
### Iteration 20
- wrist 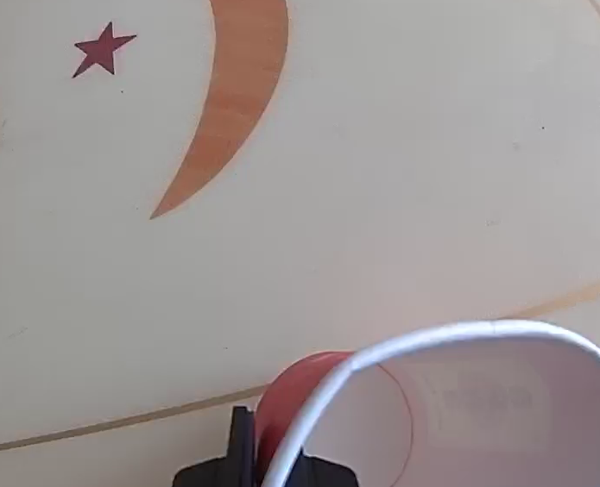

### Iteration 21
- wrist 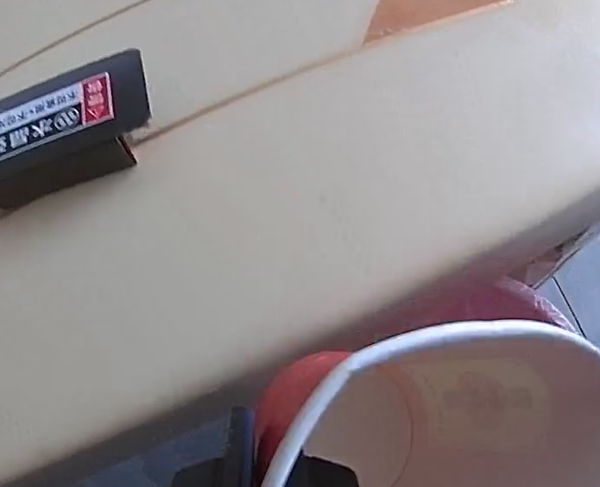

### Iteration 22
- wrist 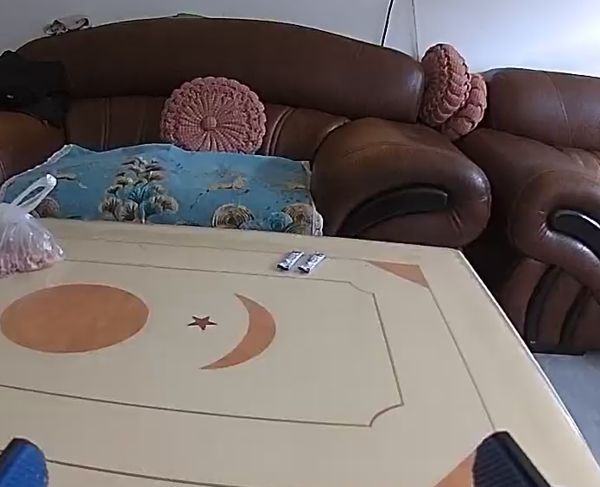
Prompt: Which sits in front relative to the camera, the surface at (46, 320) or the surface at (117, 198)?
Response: the surface at (46, 320)

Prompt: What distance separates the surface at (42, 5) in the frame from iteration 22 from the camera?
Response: roughly 2043 mm

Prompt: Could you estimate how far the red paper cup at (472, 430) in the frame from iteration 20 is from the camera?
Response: roughly 123 mm

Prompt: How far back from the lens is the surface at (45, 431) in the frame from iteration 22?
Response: roughly 455 mm

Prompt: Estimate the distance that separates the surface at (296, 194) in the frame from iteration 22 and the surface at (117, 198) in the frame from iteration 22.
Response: roughly 495 mm

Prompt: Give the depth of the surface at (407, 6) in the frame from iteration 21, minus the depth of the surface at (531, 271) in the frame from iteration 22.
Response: -1222 mm

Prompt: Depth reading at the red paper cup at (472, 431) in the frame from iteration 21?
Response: roughly 120 mm

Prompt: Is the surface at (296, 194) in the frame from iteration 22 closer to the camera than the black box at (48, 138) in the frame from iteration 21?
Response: no

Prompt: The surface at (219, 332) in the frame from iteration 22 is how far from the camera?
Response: roughly 673 mm

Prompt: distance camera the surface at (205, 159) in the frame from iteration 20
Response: roughly 221 mm

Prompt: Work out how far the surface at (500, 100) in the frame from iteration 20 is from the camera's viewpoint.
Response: roughly 207 mm

